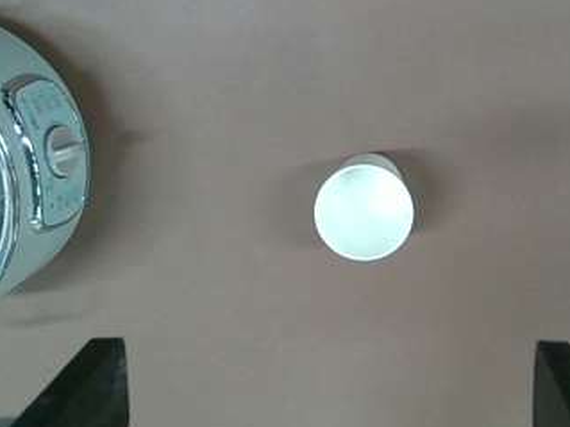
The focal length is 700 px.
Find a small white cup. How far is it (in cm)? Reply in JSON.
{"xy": [365, 211], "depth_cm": 51.6}
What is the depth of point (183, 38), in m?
0.60
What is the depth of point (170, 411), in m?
0.67
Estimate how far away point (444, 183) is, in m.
0.61
